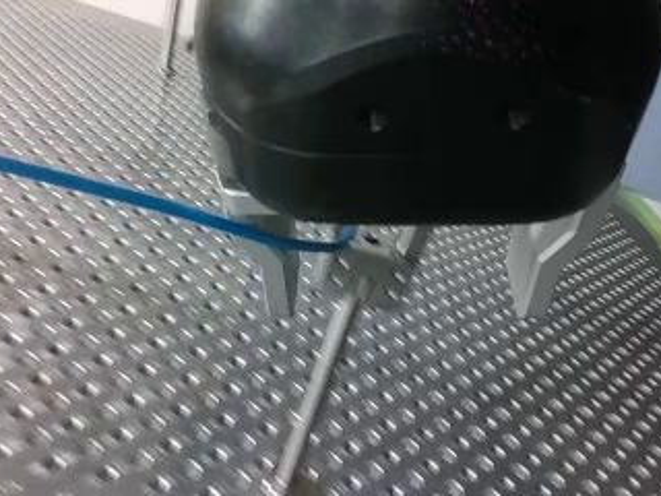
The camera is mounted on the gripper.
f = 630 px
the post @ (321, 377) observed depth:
23.1 cm.
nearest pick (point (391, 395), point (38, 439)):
Point (38, 439).
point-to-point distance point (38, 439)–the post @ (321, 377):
11.8 cm.
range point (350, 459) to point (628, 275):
40.0 cm.
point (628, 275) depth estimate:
57.5 cm.
